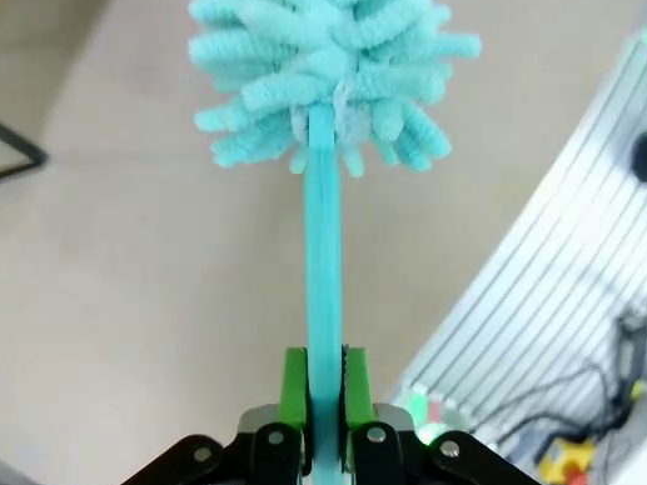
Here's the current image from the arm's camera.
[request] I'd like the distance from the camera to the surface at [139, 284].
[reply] 378 millimetres.
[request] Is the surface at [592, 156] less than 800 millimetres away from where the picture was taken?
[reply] Yes.
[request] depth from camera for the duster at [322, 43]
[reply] 112 millimetres.
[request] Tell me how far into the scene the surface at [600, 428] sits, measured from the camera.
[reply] 648 millimetres.
